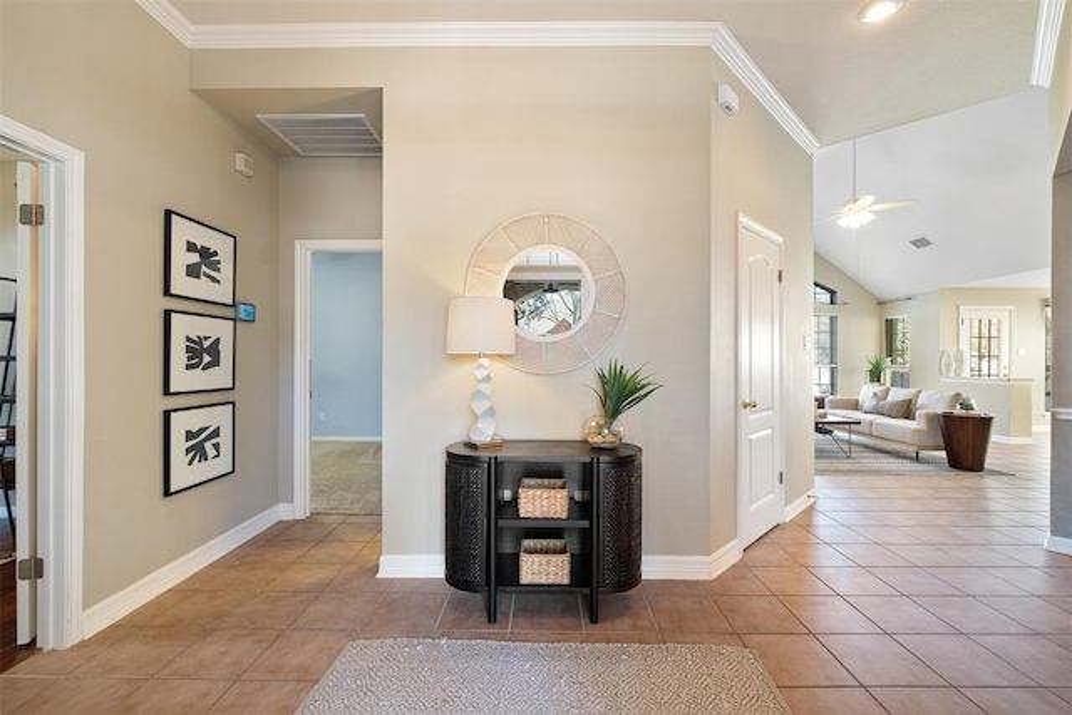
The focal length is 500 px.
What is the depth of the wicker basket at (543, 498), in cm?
231.1
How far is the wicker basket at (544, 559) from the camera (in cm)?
230.9
